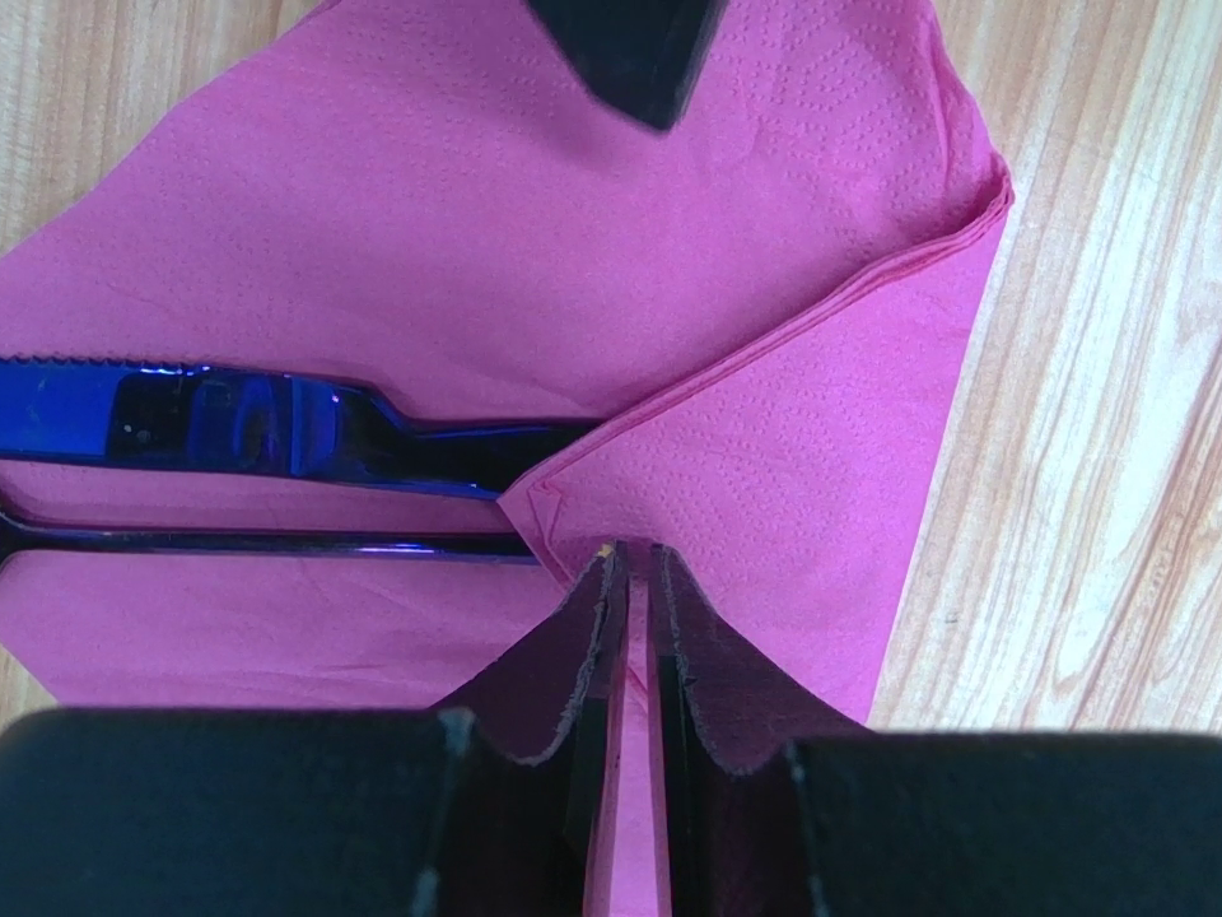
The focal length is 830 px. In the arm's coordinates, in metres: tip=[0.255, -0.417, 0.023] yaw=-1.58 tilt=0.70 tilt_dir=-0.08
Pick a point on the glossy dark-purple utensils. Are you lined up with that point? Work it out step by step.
Glossy dark-purple utensils: pixel (200, 426)
Where the gripper would land if lowered straight down: (635, 556)
Gap right in the image ≈ -0.076 m
Gap up in the image ≈ 0.025 m
Image right, in the arm's axes = (cos(yaw), sin(yaw)) = (cos(-1.58), sin(-1.58)) = (-0.009, -1.000)
Image up, in the arm's axes = (-sin(yaw), cos(yaw)) = (1.000, -0.009)
Move = gap right × image right + gap up × image up = -0.076 × (-0.009, -1.000) + 0.025 × (1.000, -0.009) = (0.026, 0.076) m
Goal = tip + move = (0.255, -0.417) + (0.026, 0.076) = (0.281, -0.341) m
Distance to move = √(0.026² + 0.076²) = 0.080 m
Lined up (within 0.02 m)? 0.080 ≥ 0.02, so no
